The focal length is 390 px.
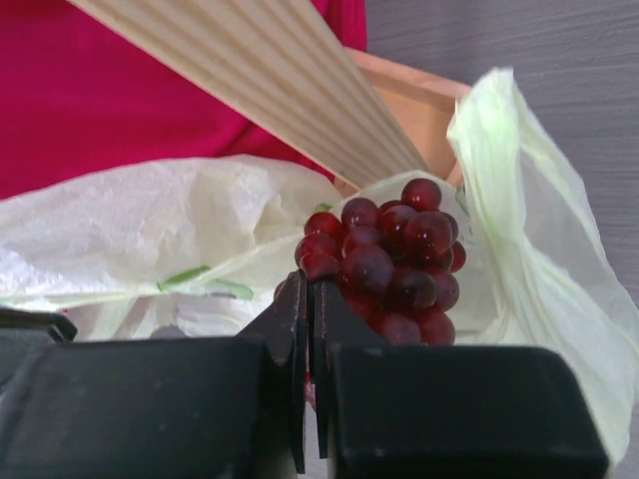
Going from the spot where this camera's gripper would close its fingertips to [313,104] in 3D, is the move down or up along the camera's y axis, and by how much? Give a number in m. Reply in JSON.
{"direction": "up", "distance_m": 0.076}

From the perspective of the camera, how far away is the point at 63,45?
0.266 m

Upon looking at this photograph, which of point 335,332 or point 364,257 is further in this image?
point 364,257

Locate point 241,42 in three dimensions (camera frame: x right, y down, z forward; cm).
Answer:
(-2.5, -6.3, 12.4)

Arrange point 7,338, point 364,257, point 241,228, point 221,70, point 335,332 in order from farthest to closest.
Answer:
point 241,228 → point 7,338 → point 364,257 → point 221,70 → point 335,332

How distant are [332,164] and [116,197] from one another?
11.5cm

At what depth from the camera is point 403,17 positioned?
0.456 m

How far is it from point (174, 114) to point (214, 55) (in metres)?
0.236

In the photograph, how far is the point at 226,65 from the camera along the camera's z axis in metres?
0.125

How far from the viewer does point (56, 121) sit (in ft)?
0.848

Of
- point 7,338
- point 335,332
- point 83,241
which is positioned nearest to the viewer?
point 335,332

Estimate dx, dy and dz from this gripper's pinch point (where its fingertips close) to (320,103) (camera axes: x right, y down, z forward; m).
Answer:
(0.003, -0.077, 0.020)

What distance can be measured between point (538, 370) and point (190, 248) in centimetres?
19.6

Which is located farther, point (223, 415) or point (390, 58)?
point (390, 58)

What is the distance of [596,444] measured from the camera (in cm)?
3.0

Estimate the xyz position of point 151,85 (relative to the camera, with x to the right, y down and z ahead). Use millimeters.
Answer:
(-140, -126, 319)

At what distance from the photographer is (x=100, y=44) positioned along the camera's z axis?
0.937ft

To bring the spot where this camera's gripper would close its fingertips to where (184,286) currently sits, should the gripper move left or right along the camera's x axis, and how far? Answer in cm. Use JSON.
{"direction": "left", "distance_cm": 6.8}

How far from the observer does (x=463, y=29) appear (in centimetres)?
42.1

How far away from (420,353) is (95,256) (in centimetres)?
19.7

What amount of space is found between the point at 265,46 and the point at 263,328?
0.096 meters

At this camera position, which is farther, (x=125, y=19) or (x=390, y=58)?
(x=390, y=58)

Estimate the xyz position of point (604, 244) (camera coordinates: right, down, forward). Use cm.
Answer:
(25.2, 0.5, 34.4)

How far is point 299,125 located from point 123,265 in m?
0.113

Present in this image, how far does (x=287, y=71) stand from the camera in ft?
0.478

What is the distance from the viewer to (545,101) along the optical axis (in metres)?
0.377

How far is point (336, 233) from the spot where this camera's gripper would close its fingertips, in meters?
0.031
